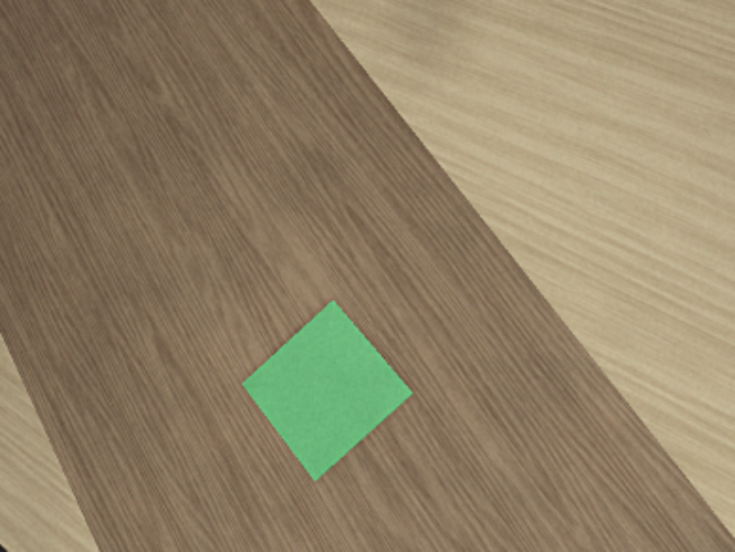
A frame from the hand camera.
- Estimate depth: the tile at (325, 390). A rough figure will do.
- 39 cm
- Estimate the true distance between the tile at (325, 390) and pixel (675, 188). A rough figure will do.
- 20 cm
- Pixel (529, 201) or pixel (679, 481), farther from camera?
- pixel (529, 201)
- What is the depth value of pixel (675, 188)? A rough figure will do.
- 37 cm
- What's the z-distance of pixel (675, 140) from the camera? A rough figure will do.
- 37 cm
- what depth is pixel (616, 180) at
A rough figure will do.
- 38 cm
